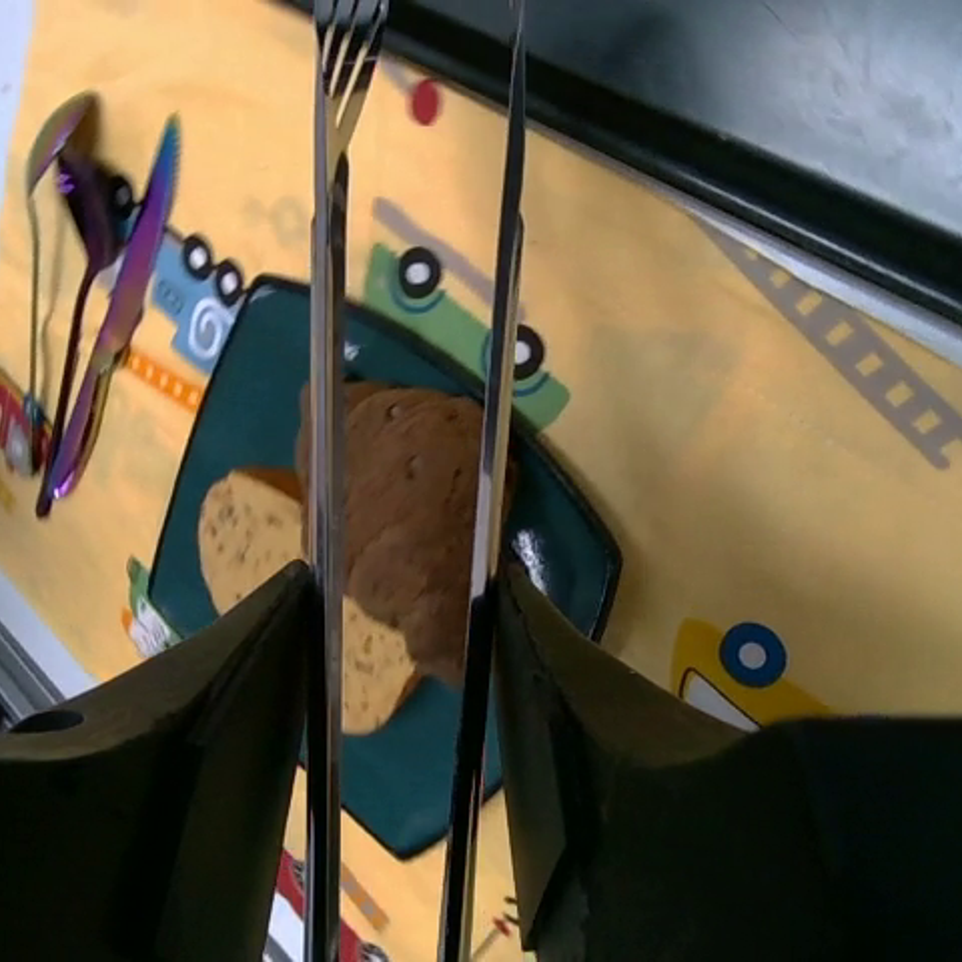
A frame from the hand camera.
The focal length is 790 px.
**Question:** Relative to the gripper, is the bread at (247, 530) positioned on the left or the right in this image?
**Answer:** Left.

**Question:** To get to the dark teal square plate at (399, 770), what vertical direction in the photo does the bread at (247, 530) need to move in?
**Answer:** Down.

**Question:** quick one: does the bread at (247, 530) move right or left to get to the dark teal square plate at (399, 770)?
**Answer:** Right.

